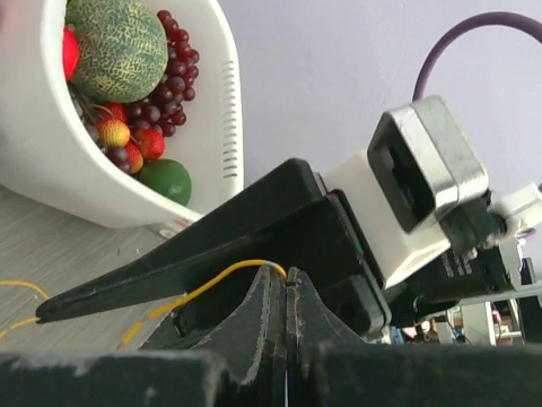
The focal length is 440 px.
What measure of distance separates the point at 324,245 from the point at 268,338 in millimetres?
112

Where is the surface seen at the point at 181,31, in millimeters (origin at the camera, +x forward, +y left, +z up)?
(591, 117, 225)

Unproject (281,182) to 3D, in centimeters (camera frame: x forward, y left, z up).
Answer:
(18.8, -0.5, 0.9)

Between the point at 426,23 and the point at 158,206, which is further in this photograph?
the point at 426,23

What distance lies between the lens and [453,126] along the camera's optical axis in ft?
0.52

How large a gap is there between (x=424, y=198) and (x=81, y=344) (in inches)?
16.70

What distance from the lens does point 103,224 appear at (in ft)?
1.69

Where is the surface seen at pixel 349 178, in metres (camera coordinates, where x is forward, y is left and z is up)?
(0.201, -0.036, 0.011)

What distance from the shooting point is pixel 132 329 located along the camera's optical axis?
0.52 m

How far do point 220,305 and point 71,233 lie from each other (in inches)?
13.12

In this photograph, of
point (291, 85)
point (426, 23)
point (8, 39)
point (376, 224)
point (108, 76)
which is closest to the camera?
point (376, 224)

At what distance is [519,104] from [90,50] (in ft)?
2.23

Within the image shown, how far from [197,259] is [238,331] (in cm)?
10.3

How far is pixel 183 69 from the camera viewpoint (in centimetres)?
58.4

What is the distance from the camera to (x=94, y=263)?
0.51m

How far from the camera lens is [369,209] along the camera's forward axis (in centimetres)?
19.5

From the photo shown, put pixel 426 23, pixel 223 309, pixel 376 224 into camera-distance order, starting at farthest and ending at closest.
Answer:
1. pixel 426 23
2. pixel 223 309
3. pixel 376 224

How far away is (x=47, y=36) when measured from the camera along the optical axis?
0.33m

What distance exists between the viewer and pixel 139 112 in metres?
0.56

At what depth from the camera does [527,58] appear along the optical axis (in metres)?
0.72

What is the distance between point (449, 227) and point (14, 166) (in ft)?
1.21

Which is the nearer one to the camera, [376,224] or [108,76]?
[376,224]

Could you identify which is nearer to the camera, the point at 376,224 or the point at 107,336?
the point at 376,224
